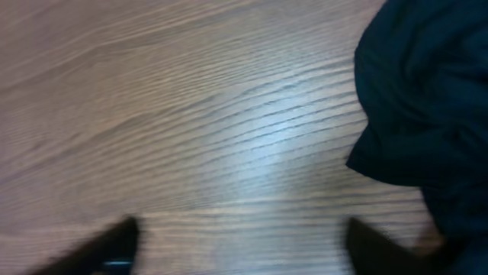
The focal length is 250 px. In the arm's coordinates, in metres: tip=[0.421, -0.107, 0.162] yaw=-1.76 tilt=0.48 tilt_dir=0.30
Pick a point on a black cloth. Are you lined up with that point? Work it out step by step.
Black cloth: pixel (421, 58)
Where the gripper would land: (281, 168)
Gap right in the picture ≈ 0.119 m
Gap up in the picture ≈ 0.100 m
Picture right, in the arm's axes = (cos(yaw), sin(yaw)) = (cos(-1.76), sin(-1.76)) = (-0.188, -0.982)
Picture up, in the arm's axes = (-sin(yaw), cos(yaw)) = (0.982, -0.188)
Move = gap right · picture right + gap up · picture up = 0.119 · (-0.188, -0.982) + 0.100 · (0.982, -0.188) = (0.076, -0.136) m
Goal = tip + move = (0.421, -0.107) + (0.076, -0.136) = (0.497, -0.243) m
Length of the move = √(0.076² + (-0.136)²) = 0.156 m
Lined up (within 0.02 m)? 0.156 ≥ 0.02, so no
